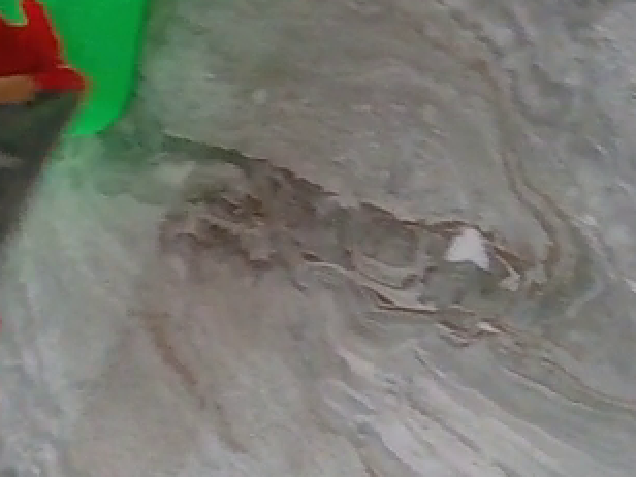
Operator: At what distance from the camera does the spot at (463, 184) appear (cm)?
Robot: 38.5 cm.
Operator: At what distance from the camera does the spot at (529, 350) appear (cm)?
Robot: 34.8 cm.
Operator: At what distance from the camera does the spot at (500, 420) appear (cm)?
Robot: 35.0 cm.
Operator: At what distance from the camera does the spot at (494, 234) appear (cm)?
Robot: 37.0 cm.
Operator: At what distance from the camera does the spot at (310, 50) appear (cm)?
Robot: 47.1 cm.
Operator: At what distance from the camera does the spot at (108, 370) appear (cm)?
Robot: 52.4 cm.
